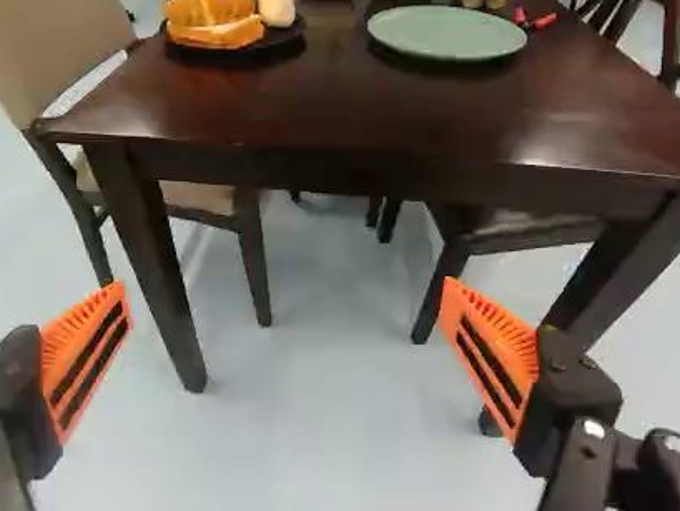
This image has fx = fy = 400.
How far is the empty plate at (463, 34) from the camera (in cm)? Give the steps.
Actual size ~ 25.5 cm
Edges: (369, 34), (526, 34)
Size in pixels = 526 - 369 = 157 px
Depth = focal length * actual size / size in pixels = 400 * 25.5 / 157 = 65.0 cm
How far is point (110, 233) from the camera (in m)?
1.302
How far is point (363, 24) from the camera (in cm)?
74.3
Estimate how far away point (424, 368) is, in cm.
95.5
